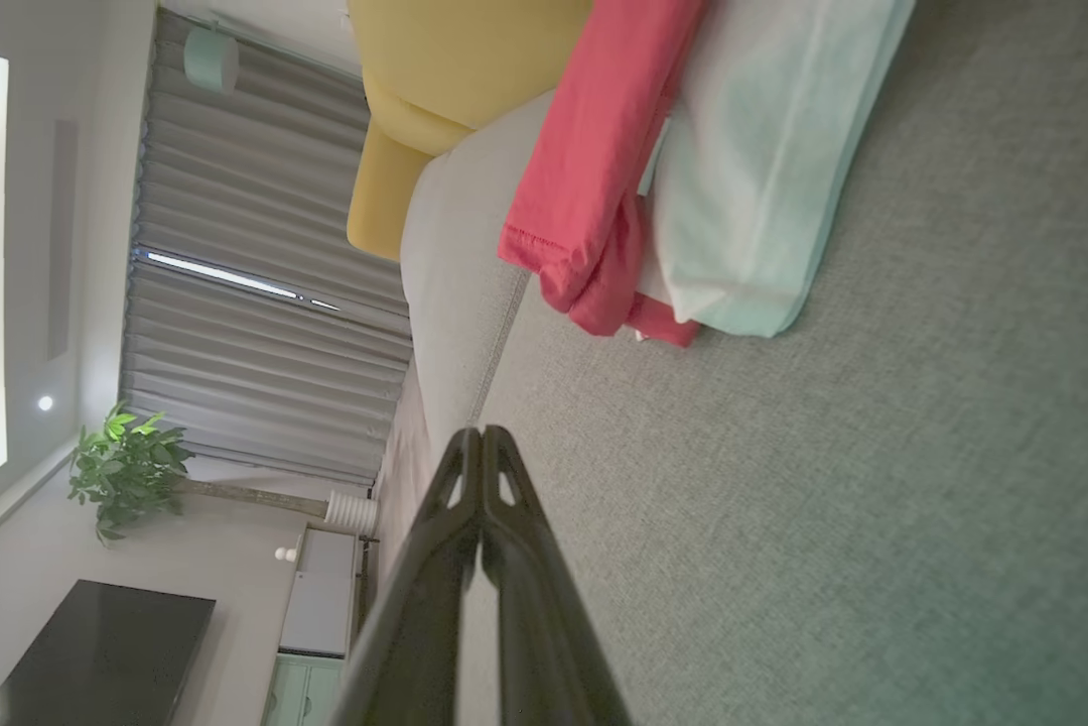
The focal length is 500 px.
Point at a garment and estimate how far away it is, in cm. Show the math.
Position in the image: (687, 171)
Edges: (672, 114), (845, 178)
Span in the image = sqrt((845 - 672)^2 + (178 - 114)^2) = 184 px
Actual span: about 5.6 cm
Distance = focal length * actual span / span in the image = 500 * 5.6 / 184 = 15.2 cm
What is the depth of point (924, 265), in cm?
11.4
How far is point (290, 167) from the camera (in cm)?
327.5
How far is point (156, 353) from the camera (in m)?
3.625
